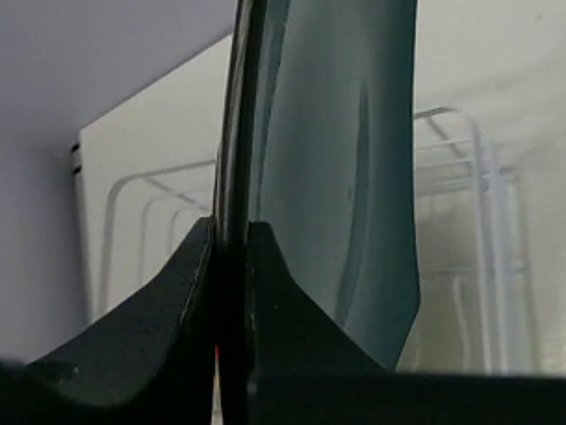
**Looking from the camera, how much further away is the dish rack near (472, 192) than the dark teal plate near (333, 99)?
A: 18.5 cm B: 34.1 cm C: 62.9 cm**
B

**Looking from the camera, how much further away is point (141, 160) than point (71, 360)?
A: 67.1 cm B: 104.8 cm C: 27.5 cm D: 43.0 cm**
A

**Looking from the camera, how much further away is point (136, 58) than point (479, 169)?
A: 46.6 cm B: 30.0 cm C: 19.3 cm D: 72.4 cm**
C

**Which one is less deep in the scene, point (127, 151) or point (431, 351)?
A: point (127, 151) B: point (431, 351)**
B

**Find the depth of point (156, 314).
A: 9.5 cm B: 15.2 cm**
A

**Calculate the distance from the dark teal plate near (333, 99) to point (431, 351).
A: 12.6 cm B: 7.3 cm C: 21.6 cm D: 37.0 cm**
D

